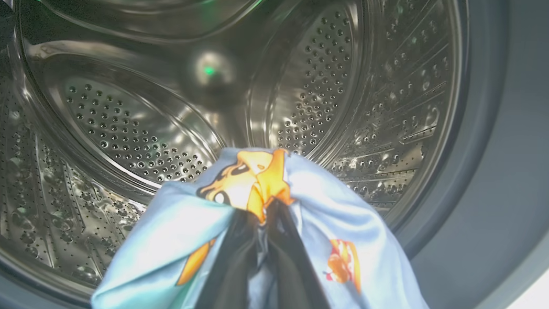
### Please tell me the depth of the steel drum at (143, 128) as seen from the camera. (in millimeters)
In camera coordinates, the steel drum at (143, 128) has a depth of 397 mm.

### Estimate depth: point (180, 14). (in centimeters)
In camera coordinates, point (180, 14) has a depth of 33.2 cm.

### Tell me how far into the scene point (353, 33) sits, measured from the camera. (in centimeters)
The camera is separated from point (353, 33) by 39.5 cm.

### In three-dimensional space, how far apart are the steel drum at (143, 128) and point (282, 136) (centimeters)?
The steel drum at (143, 128) and point (282, 136) are 22.7 cm apart.

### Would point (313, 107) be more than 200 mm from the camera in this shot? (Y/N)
Y.

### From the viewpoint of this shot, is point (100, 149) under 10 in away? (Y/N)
N.

